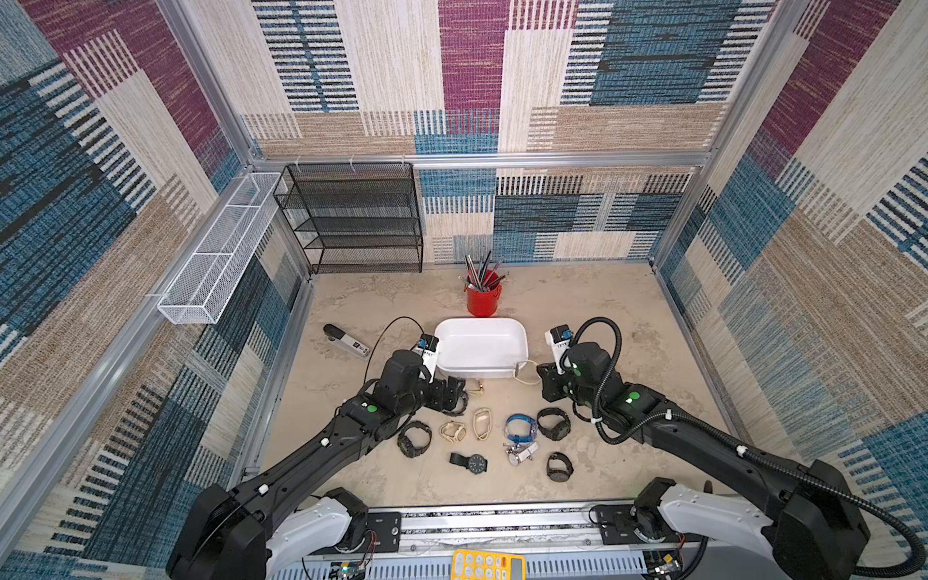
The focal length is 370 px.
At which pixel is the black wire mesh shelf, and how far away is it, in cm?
(344, 218), 112.3 cm
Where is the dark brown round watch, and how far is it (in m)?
(556, 475), 0.799 m
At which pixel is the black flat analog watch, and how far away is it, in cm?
(476, 463), 83.2 cm
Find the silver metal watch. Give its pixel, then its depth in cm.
(516, 454), 82.1 cm
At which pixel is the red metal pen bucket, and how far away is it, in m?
(483, 302), 1.108 m
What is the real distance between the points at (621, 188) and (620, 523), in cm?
85.3
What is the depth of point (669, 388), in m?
0.952
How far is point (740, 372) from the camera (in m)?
0.905
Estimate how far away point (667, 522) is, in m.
0.639
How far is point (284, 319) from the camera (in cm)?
114.2
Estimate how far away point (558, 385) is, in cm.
72.8
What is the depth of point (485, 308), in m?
1.115
